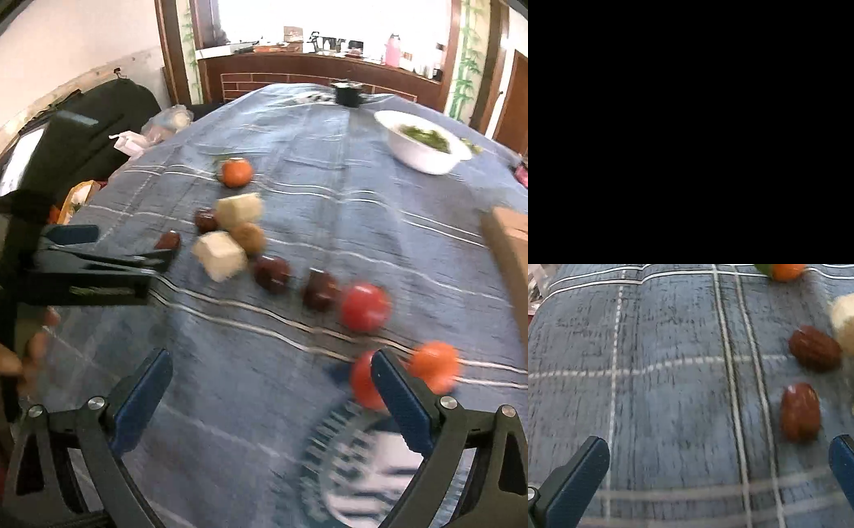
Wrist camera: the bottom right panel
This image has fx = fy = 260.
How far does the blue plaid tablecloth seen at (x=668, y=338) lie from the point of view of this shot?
0.154 m
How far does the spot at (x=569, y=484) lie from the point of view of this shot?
0.079 m
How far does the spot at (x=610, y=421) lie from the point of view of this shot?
0.136 m
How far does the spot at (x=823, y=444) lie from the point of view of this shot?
0.121 m
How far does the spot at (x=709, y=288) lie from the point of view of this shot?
0.168 m
